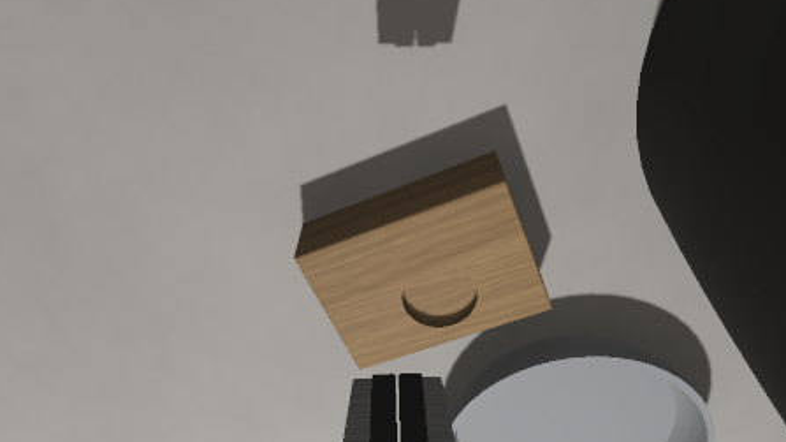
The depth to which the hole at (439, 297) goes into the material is 0.4 cm.
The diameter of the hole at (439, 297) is 2.7 cm.
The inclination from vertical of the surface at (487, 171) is 0 degrees.
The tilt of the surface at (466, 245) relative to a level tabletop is 0 degrees.
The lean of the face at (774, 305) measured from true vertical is 2 degrees.
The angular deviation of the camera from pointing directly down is 29 degrees.
